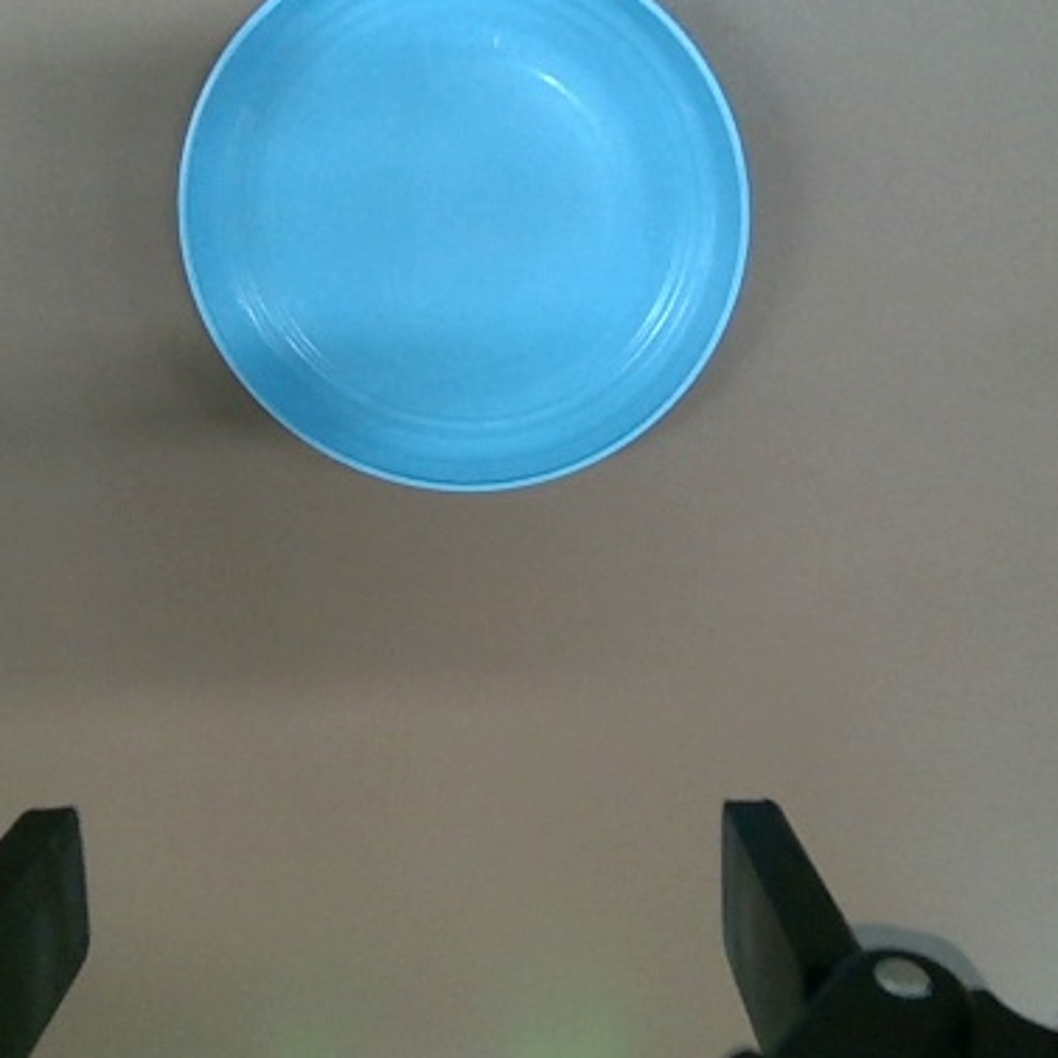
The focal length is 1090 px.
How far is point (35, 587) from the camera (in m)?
0.471
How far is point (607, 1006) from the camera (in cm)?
55.1
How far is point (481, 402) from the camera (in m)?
0.415
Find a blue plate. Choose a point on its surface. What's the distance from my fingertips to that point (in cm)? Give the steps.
Where the fingertips would meet: pixel (406, 818), depth ~ 16.4 cm
Blue plate: pixel (461, 181), depth ~ 38.6 cm
Forward = object depth - fingertip depth = 38.6 - 16.4 = 22.2 cm
Right of the fingertips ~ 0.5 cm
Down from the fingertips ~ -14.6 cm
Distance = sqrt(forward**2 + right**2 + down**2) = sqrt(22.2**2 + 0.5**2 + (-14.6)**2) = 26.6 cm
